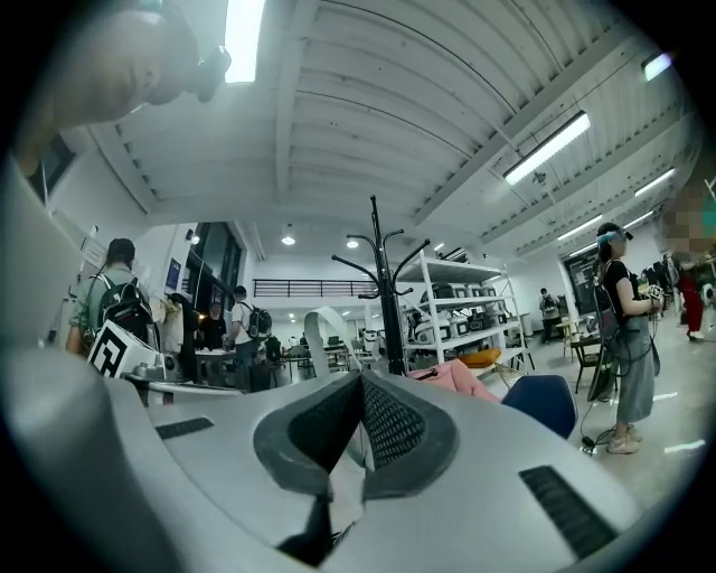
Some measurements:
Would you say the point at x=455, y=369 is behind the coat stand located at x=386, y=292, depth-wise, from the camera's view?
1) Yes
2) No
1
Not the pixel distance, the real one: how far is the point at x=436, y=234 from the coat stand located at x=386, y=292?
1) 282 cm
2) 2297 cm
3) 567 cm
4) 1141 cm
1
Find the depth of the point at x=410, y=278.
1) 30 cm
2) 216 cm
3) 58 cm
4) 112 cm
2
